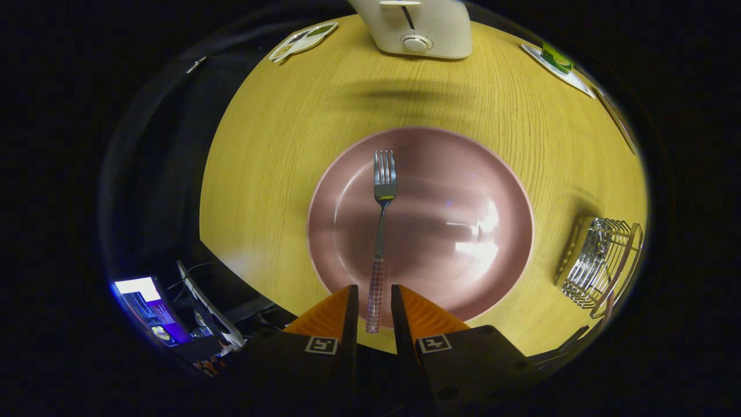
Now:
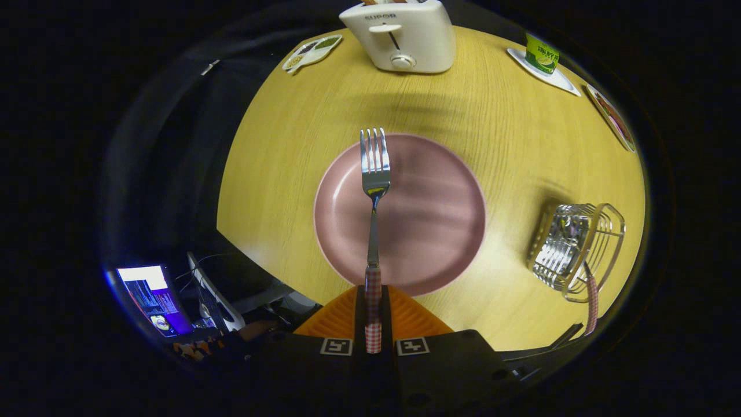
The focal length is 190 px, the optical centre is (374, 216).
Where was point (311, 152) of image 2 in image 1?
[300, 150]
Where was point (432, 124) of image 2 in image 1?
[456, 116]
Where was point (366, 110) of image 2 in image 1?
[369, 98]
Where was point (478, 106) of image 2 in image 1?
[506, 100]
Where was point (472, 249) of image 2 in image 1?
[507, 273]
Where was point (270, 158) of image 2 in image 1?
[250, 159]
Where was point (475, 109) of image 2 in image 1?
[504, 103]
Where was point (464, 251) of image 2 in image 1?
[497, 275]
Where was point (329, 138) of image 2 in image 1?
[322, 132]
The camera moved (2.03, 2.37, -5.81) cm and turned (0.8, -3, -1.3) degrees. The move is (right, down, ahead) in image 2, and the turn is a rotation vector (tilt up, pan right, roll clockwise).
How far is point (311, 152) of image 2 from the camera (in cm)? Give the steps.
In image 1: (300, 150)
Lens distortion: too large to triangulate
Depth: about 28.1 cm
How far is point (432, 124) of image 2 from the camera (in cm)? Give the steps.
In image 1: (456, 116)
Lens distortion: too large to triangulate
Depth: about 21.4 cm
